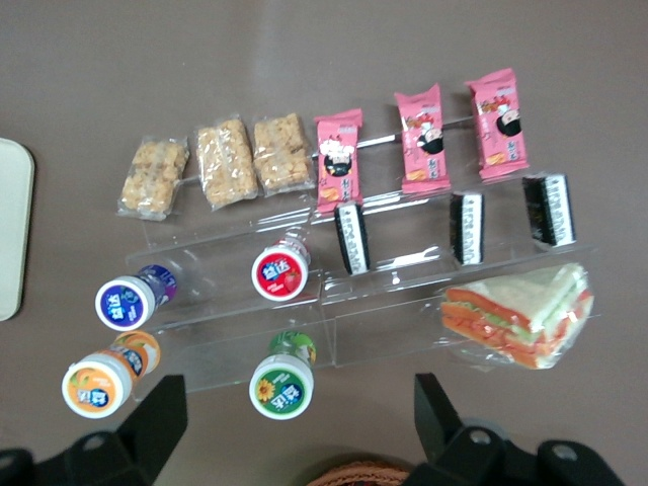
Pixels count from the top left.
sensor-to-green gum near (281,383) distance: 34 centimeters.
the tray near (11,233) depth estimate: 56 centimeters.
shallower of the surface at (51,188) and the surface at (588,304): The surface at (588,304).
the green gum near (281,383) / the surface at (51,188) distance: 46 centimeters.
the surface at (375,144) camera depth: 53 centimeters.
the surface at (189,447) range from camera: 61 centimeters.
the surface at (31,434) camera distance: 61 centimeters.
